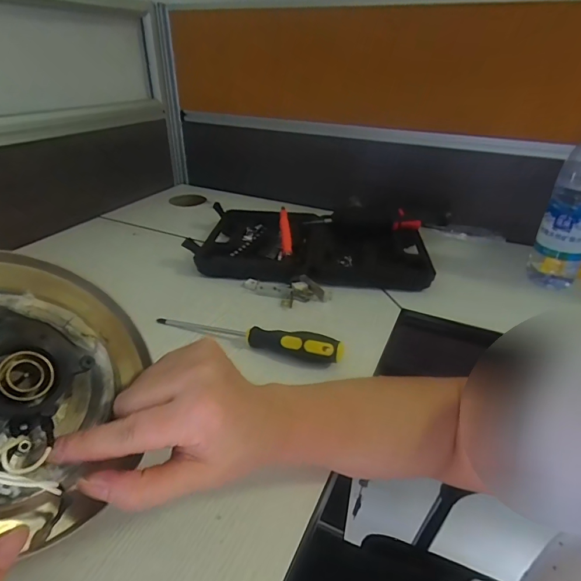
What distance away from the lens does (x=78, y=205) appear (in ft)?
2.436

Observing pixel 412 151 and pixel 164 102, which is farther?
pixel 164 102

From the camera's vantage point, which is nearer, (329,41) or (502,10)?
(502,10)

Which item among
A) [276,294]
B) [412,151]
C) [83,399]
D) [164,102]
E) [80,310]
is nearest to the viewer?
[83,399]

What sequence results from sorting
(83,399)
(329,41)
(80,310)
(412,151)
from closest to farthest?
(83,399)
(80,310)
(329,41)
(412,151)

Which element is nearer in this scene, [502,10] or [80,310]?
[80,310]

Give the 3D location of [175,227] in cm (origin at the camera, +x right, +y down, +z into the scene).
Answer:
(-20.6, -11.3, 71.5)

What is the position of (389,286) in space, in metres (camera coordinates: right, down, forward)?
(0.139, -0.006, 0.557)

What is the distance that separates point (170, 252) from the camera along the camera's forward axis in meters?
0.638

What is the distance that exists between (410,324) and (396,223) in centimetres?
19.8

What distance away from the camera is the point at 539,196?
63.4cm

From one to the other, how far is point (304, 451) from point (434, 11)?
2.031 feet

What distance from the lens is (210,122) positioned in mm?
834

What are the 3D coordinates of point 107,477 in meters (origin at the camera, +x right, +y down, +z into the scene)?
(-0.088, 0.090, 0.191)

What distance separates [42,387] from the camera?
19.6 centimetres

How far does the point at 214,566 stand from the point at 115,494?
0.109m

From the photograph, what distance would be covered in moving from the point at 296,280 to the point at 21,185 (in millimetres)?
469

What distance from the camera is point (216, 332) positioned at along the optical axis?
0.458 meters

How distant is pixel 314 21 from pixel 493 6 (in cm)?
24.3

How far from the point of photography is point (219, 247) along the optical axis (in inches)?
23.47

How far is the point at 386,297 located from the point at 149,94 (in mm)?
691

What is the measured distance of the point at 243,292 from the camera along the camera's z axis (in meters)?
0.543

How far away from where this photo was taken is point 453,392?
36.3 centimetres
